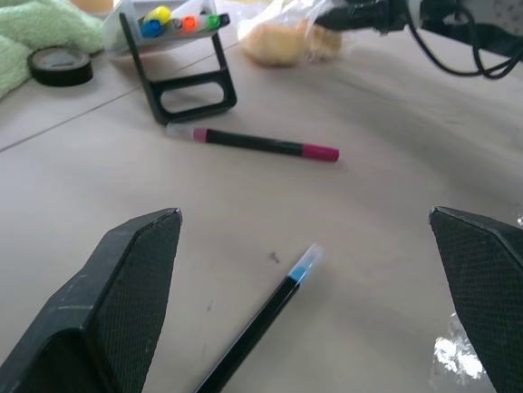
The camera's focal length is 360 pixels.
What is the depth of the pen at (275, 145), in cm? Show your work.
Actual size ≈ 14.2 cm
Edge pixels: (169, 130), (338, 155)
Size in pixels = sqrt((338 - 169)^2 + (155 - 130)^2) = 171 px
Depth = focal length * actual size / size in pixels = 360 * 14.2 / 171 = 29.9 cm
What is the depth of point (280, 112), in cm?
34.4
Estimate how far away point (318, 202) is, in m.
0.262
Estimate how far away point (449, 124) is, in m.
0.379
